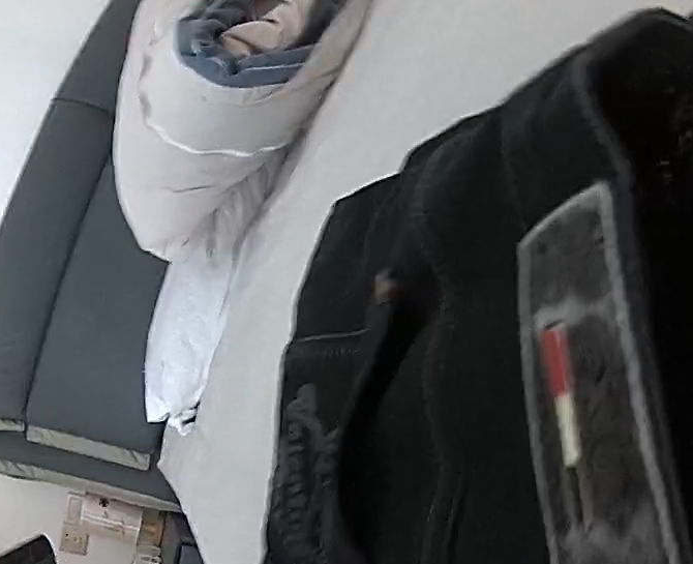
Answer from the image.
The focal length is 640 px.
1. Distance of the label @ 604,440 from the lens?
About 10 cm
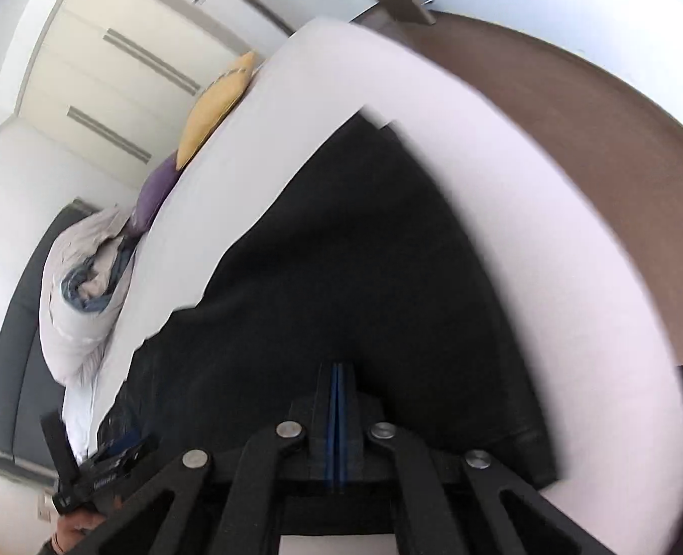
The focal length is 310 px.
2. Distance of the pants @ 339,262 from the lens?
About 15 cm
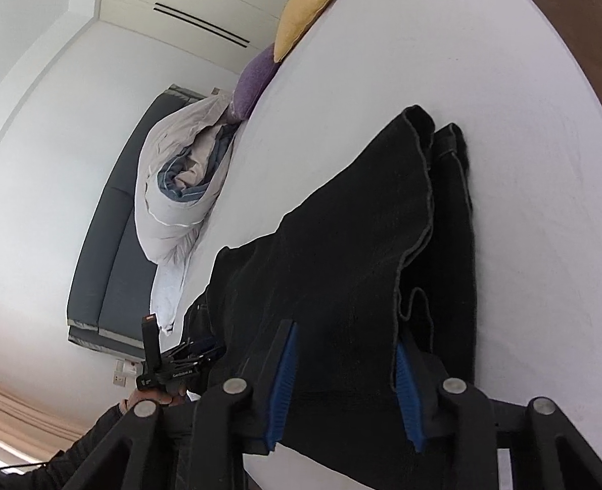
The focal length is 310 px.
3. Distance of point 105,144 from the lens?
About 189 cm
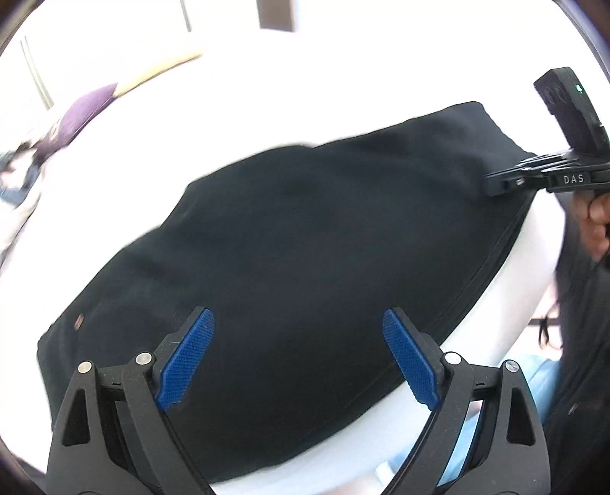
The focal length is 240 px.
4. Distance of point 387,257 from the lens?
About 17 cm
